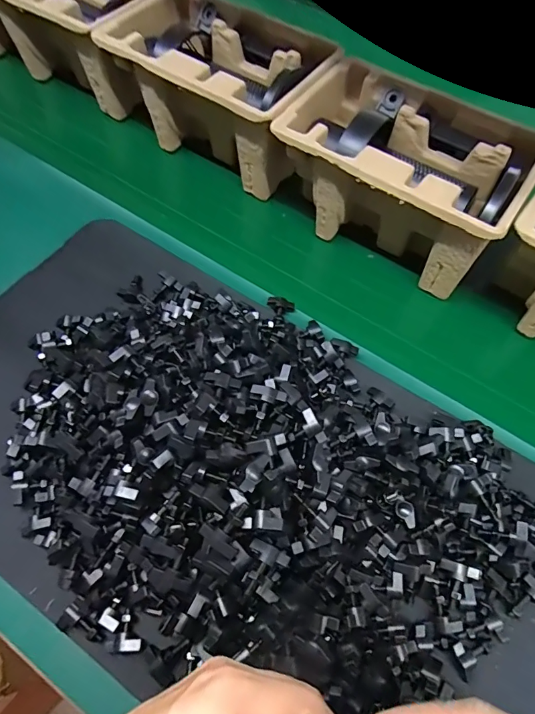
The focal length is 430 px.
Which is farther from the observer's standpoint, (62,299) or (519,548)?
(62,299)

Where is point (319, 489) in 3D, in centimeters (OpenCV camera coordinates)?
(3.4, 8.9, 28.0)

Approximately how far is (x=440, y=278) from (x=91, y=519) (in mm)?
366

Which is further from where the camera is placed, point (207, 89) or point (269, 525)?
point (207, 89)

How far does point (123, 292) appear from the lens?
1.372ft

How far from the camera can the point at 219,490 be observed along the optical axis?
26.3 centimetres

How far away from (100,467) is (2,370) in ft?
0.516

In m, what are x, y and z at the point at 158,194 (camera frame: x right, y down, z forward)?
(-0.150, -0.220, 0.622)

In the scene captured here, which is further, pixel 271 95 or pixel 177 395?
pixel 271 95

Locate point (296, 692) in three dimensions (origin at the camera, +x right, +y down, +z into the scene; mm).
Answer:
(13, 157, 191)

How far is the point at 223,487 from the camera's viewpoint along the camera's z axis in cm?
26.2

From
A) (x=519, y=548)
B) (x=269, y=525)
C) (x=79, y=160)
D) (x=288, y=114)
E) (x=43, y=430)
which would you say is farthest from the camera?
(x=79, y=160)

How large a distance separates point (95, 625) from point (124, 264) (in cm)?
31.6

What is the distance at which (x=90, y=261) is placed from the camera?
0.449 meters

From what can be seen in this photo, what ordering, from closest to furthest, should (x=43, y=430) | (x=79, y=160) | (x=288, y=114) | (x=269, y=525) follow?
1. (x=269, y=525)
2. (x=43, y=430)
3. (x=288, y=114)
4. (x=79, y=160)

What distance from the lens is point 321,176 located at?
421mm

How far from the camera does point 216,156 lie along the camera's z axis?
1.803 ft

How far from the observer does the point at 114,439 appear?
12.00 inches

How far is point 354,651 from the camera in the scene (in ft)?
0.832

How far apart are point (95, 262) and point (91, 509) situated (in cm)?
25.7

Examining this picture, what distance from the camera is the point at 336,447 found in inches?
11.96

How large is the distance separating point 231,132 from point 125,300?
0.687ft

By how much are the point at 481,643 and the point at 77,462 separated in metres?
0.308
